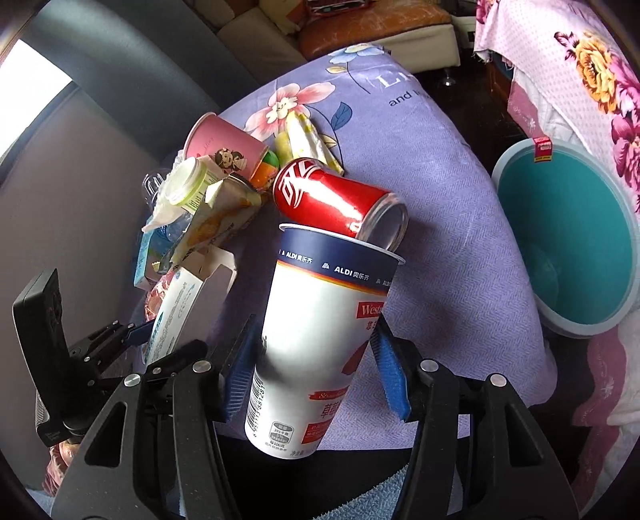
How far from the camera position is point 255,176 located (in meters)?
0.241

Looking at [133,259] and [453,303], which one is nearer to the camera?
[453,303]

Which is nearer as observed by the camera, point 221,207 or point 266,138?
point 221,207

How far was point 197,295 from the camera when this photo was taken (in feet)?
0.577

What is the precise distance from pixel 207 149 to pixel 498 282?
0.296 metres

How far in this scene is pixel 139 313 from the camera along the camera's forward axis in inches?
13.00

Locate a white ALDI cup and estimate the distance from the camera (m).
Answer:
(320, 340), 0.090 m

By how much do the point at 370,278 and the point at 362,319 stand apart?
0.017 m

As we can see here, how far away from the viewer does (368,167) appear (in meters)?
0.217

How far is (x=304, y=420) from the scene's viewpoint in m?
0.095

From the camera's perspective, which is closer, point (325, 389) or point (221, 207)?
point (325, 389)

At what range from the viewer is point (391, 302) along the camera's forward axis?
6.44 inches

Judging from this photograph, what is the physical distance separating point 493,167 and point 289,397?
91.2 cm

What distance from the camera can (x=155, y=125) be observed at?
493 millimetres

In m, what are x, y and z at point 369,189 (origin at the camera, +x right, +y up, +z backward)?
(0.032, 0.042, -0.144)

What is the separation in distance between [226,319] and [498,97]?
3.160 feet

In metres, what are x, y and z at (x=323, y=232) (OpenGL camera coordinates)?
(0.003, 0.009, -0.088)

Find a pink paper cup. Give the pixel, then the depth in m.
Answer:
(224, 148), 0.238 m

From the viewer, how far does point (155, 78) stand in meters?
0.397

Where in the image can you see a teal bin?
[568, 240]

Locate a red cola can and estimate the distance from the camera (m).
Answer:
(340, 200), 0.146 m
